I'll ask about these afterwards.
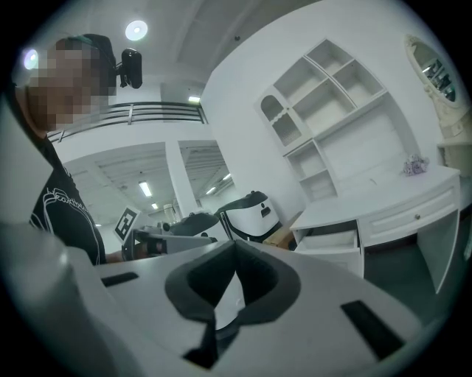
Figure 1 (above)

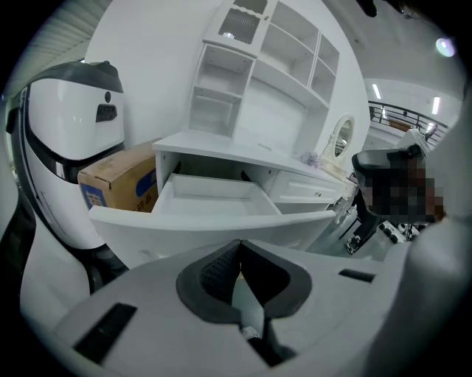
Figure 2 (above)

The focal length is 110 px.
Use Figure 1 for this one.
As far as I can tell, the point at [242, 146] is 1.63 metres from the camera.
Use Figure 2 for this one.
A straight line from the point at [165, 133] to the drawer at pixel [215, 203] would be 0.67 metres long.
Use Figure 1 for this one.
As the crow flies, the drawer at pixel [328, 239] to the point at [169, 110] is 3.31 metres.
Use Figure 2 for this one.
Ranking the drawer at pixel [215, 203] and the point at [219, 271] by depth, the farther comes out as the drawer at pixel [215, 203].
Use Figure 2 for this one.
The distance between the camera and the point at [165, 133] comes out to 0.67 metres.
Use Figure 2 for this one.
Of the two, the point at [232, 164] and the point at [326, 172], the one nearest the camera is the point at [232, 164].
